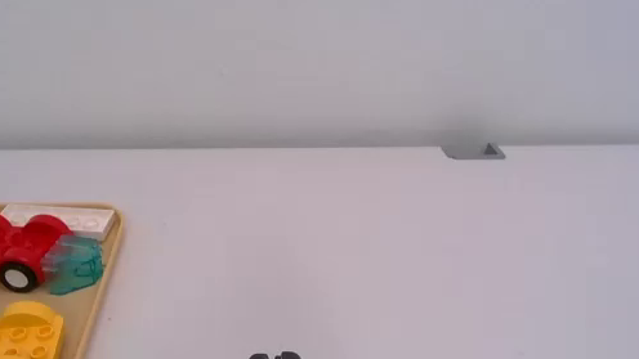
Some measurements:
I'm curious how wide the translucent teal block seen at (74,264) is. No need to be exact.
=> 4 cm
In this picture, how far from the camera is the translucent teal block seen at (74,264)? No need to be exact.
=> 36 cm
